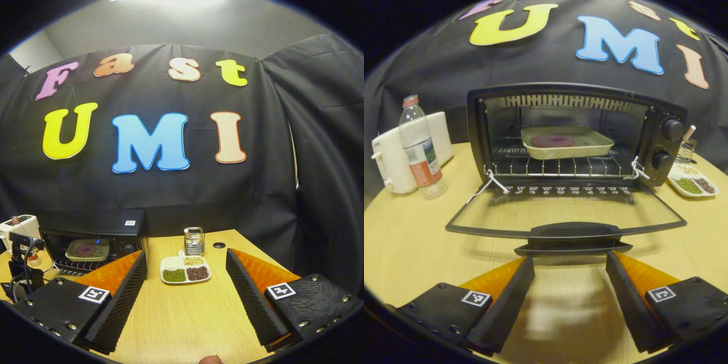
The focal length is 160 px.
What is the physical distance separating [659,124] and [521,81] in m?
0.46

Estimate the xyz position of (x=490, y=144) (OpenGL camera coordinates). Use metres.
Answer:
(-0.093, 0.070, -0.250)

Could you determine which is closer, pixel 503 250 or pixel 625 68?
pixel 503 250

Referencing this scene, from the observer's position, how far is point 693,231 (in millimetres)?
178

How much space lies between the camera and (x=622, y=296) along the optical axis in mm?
75

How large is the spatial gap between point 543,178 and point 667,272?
0.26 m

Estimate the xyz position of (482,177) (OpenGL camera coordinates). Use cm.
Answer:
(-11.7, 0.9, -28.1)

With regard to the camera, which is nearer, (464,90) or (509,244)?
(509,244)

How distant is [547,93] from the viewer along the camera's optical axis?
18.6 cm

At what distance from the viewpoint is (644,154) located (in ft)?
0.77

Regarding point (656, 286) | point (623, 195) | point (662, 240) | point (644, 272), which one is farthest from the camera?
point (623, 195)

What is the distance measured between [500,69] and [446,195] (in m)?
0.48

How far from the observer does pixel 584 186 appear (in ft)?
0.90

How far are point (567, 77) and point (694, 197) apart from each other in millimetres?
547

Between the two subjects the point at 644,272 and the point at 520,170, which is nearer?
the point at 644,272

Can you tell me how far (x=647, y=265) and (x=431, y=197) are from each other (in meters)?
0.38

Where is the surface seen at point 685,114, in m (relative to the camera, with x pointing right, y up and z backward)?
(0.229, 0.134, -0.172)

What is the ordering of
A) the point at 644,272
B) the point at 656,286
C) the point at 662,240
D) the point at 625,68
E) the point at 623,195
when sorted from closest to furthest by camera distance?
the point at 656,286 < the point at 644,272 < the point at 662,240 < the point at 623,195 < the point at 625,68

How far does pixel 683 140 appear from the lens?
1.064ft

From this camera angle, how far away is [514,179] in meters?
0.28

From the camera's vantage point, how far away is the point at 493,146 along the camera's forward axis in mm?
267

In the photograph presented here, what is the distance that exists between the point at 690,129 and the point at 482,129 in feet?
1.58

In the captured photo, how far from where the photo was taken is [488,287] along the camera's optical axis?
83 mm
